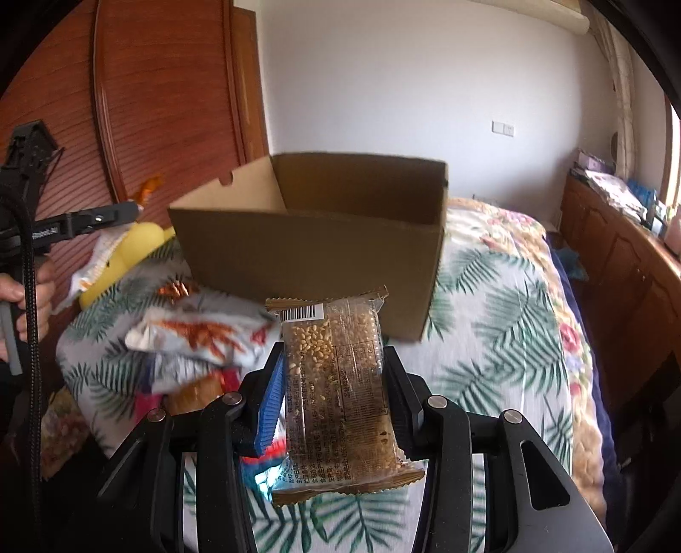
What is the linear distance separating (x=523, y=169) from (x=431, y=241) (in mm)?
2013

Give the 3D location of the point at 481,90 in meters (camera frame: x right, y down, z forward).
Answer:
(1.021, -1.328, 1.233)

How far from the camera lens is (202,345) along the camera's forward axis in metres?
0.217

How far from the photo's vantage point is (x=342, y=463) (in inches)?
3.18

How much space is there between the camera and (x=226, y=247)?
0.841ft

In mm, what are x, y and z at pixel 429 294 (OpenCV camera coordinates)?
(75, 10, 197)

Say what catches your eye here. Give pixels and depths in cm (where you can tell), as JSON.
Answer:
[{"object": "clear seed-bar packet", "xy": [341, 383]}, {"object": "wooden wardrobe", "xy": [170, 85], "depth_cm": 66.8}, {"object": "leaf-print cover", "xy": [502, 340], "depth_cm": 22.7}]

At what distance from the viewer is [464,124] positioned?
1454mm

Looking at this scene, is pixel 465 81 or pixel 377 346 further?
pixel 465 81

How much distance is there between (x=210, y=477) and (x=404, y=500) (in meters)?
0.155

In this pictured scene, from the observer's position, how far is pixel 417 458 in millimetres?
65

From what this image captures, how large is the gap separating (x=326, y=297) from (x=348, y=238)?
7.2 centimetres

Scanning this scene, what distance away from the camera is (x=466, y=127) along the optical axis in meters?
1.457

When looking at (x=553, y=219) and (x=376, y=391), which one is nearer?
(x=376, y=391)

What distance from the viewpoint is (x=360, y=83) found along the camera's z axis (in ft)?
5.059

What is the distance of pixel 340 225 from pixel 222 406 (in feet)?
0.485

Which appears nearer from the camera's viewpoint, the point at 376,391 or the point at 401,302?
the point at 376,391

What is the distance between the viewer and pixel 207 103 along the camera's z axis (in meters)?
0.876
